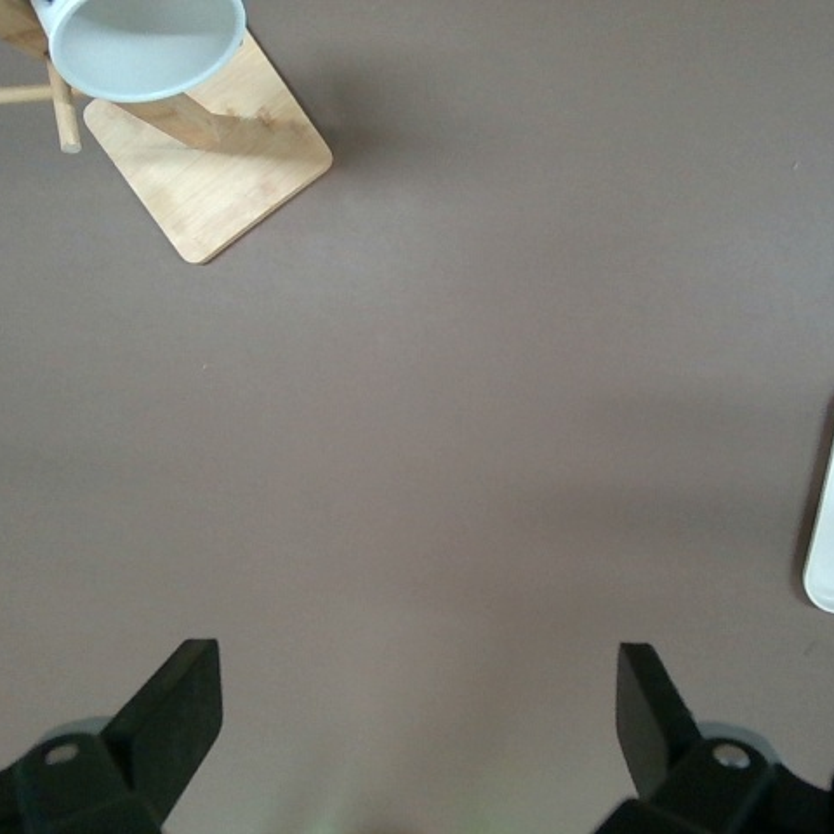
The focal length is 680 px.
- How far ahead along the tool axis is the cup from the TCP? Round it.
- 18cm more.
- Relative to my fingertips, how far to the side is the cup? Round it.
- From here, 15cm left.
